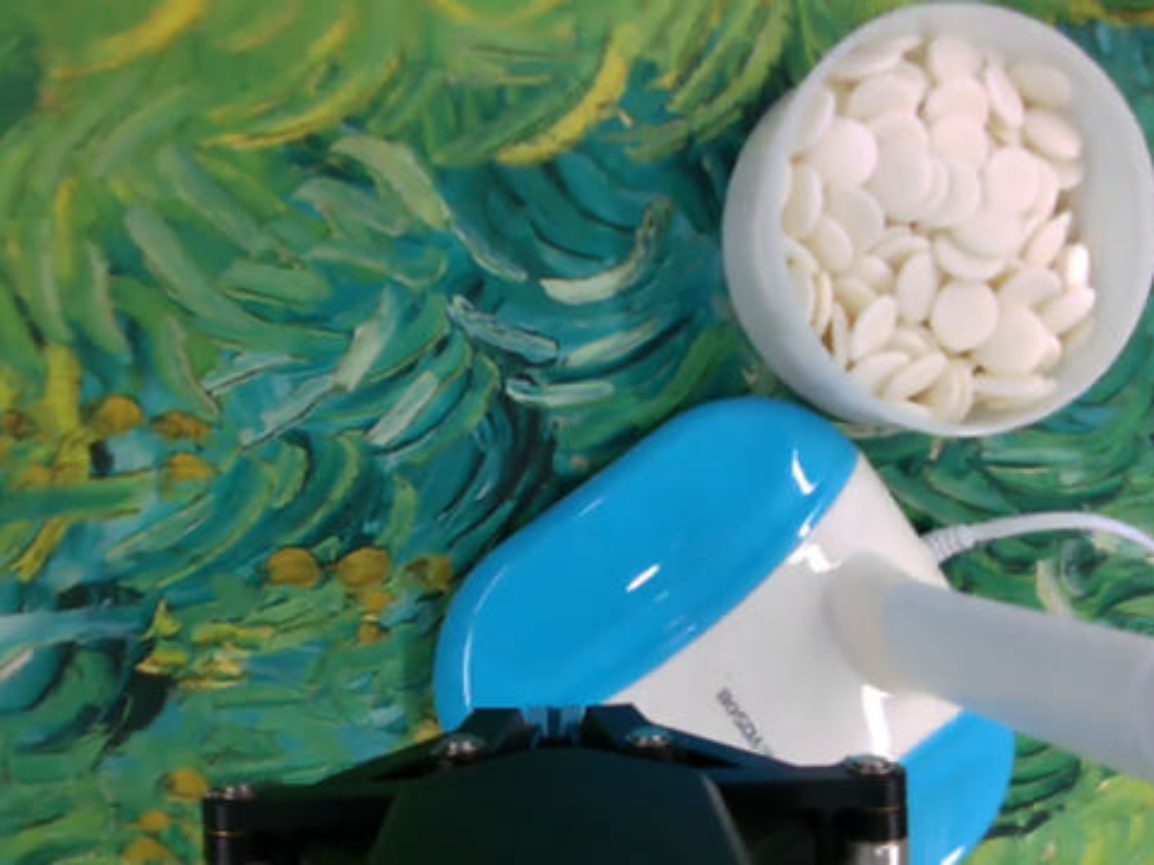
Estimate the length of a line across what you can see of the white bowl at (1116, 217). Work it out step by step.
Real size ≈ 13.9 cm
Edges: (792, 385), (1105, 72)
Size in the image = √((1105 - 792)² + (385 - 72)²) = 443 px
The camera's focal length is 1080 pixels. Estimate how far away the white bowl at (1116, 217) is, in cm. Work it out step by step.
Depth = focal length × real size / size in the image = 1080 × 13.9 / 443 = 33.9 cm
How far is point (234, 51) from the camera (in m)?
0.32
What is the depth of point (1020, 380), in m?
0.34
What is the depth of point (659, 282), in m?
0.35
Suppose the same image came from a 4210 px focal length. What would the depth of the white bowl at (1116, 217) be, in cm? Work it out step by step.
Depth = focal length × real size / size in the image = 4210 × 13.9 / 443 = 132.1 cm
